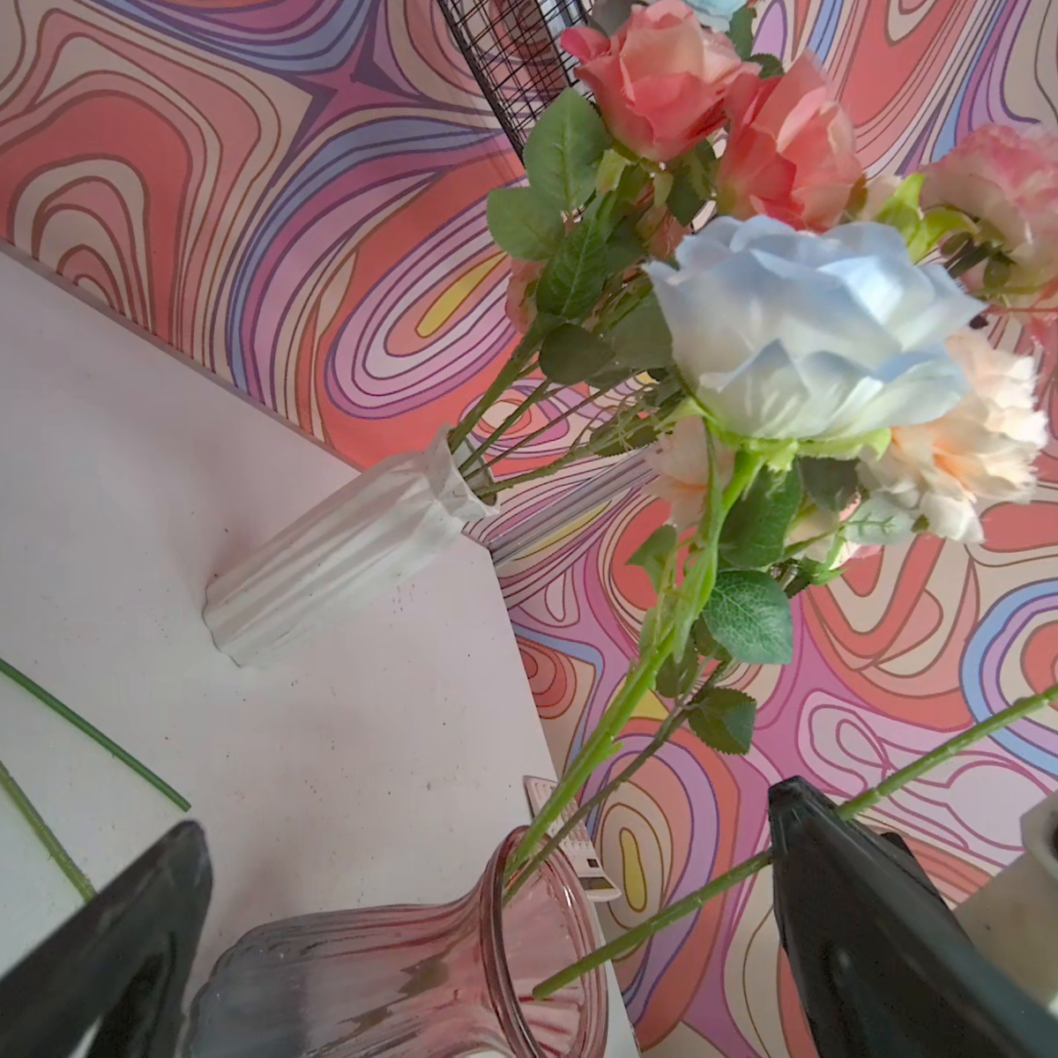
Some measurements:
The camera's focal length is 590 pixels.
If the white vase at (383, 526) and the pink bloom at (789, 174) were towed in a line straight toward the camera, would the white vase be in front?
No.
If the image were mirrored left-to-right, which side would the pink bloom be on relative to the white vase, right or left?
Left.
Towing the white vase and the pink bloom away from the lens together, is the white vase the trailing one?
No.
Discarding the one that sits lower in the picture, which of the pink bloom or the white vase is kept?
The pink bloom.
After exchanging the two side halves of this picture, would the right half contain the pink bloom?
No.
